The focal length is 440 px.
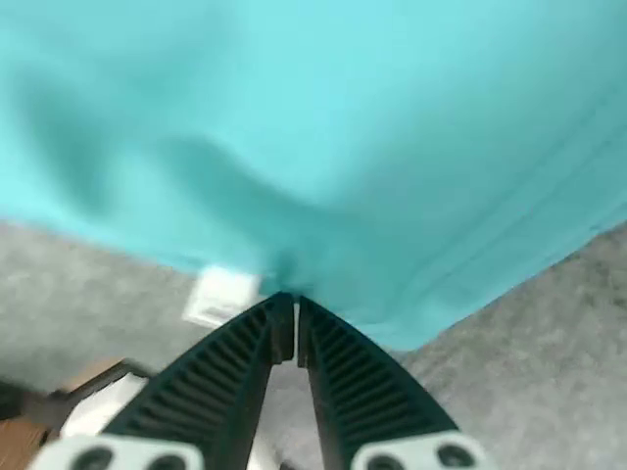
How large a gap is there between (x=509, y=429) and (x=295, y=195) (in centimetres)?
14.4

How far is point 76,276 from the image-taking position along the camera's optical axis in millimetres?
175

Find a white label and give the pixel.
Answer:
(223,297)

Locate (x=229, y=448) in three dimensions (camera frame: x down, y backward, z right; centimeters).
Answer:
(3.9, -8.1, -1.7)

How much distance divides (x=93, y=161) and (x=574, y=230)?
0.144 metres

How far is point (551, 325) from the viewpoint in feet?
0.505

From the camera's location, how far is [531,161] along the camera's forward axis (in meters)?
0.123

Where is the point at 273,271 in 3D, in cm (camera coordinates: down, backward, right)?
(1.2, -14.1, -1.6)

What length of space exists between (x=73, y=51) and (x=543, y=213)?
5.48 inches

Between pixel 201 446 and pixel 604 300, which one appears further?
pixel 604 300

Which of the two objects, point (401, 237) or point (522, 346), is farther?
point (522, 346)

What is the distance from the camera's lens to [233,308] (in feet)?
0.464

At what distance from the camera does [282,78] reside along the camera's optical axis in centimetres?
11.9

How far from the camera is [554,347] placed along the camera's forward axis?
160 mm

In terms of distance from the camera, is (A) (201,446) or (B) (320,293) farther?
(B) (320,293)

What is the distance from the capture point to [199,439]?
79 mm

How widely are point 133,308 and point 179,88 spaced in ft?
0.328

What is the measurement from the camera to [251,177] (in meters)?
0.131
